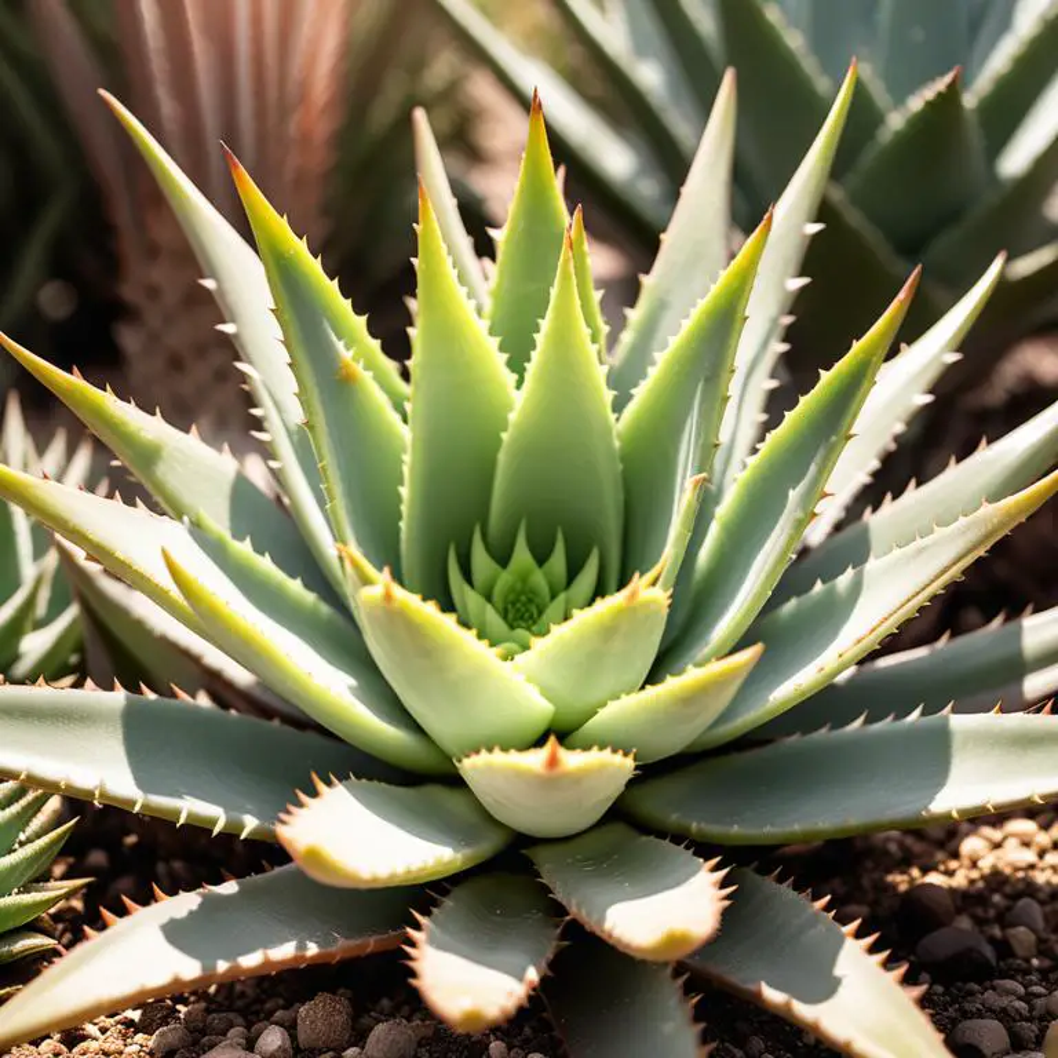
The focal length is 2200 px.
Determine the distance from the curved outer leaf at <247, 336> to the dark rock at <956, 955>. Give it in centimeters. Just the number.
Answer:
38.9
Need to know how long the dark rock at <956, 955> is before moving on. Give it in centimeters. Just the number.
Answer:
3.3
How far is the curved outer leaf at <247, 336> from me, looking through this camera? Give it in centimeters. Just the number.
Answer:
91.8
